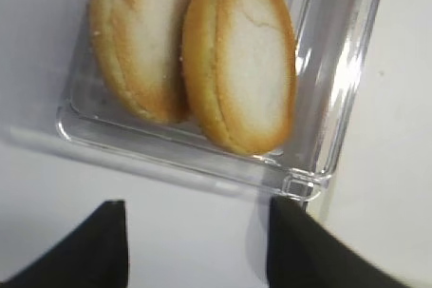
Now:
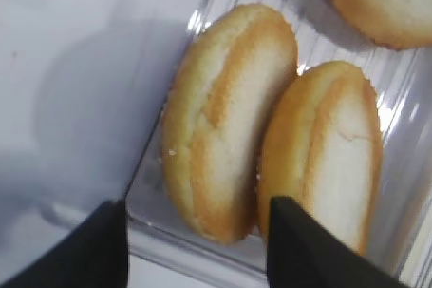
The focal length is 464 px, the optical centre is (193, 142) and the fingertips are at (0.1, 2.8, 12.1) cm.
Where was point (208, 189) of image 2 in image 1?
[136, 67]
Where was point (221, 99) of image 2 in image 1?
out of view
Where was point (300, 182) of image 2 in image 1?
[212, 50]
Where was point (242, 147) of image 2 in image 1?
[164, 35]
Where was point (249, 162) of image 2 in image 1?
[173, 50]
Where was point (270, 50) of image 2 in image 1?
out of view
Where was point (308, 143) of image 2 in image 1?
[214, 17]
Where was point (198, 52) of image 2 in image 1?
out of view
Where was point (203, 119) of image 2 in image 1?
out of view
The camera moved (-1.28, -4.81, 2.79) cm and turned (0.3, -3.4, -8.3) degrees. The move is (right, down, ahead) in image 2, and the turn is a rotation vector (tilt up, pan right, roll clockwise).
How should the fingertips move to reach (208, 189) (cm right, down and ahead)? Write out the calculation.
In image 1: (136, 67)
Lens distortion: small
With the camera's turn undone = (136, 67) rotated by (-0.3, 3.4, 8.3) degrees = (175, 64)
Disparity in y = 64 - 189 = -125 px
Pixels from centre = 64 - 142 = -78 px
Depth = (focal length * move down - pixels from centre * move ahead) / disparity = (464 * (-4.81) - (-78) * 2.79) / (-125) = (-2231.84 - (-217.62)) / (-125) = -2014.22 / (-125) = 16.1 cm
Right of the camera = (x - centre x) * depth / focal length = (208 - 193) * 16.1 / 464 = 0.5 cm
Down from the camera = (y - centre y) * depth / focal length = (189 - 142) * 16.1 / 464 = 1.6 cm
Offset = (right, down, depth) - fingertips = (0.5, 1.6, 16.1) - (0.1, 2.8, 12.1) = (0.4, -1.2, 4.0) cm
Between the fingers? no
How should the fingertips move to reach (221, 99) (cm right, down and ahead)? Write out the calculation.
In image 1: out of view, so can't triangulate
Estimated depth: about 15.3 cm
Right of the camera = (x - centre x) * depth / focal length = (221 - 193) * 15.3 / 464 = 0.9 cm
Down from the camera = (y - centre y) * depth / focal length = (99 - 142) * 15.3 / 464 = -1.4 cm
Offset = (right, down, depth) - fingertips = (0.9, -1.4, 15.3) - (0.1, 2.8, 12.1) = (0.8, -4.2, 3.2) cm
Between the fingers? no
